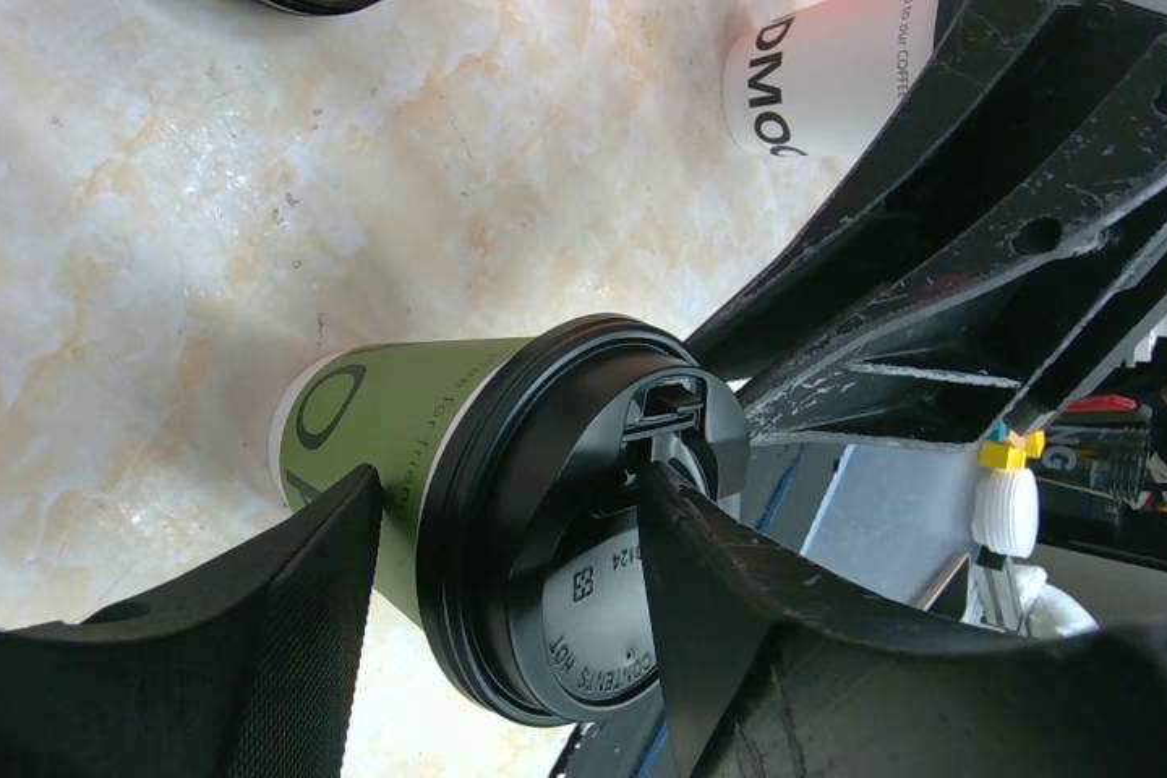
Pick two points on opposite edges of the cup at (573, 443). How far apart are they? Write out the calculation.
Real span ≈ 8.3 cm
Endpoints: (395, 605), (682, 345)
Apparent span = √((682 - 395)² + (605 - 345)²) = 387 px
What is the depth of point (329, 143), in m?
0.217
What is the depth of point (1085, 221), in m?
0.144
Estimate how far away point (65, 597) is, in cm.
18.3
